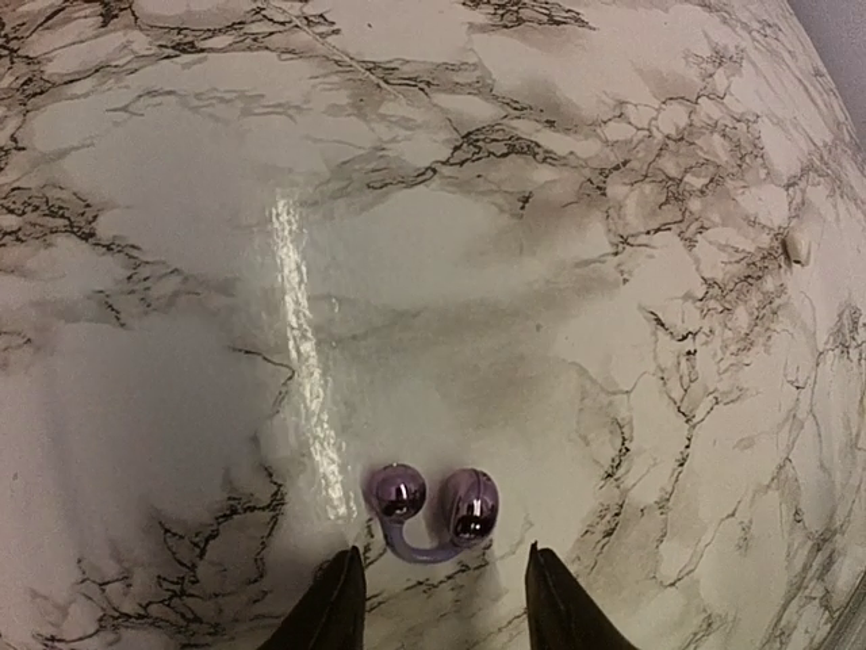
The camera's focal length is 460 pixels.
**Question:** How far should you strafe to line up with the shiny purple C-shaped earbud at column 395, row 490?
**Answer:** 0.4 in left

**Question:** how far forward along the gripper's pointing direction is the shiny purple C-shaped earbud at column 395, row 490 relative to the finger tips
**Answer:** 0.4 in

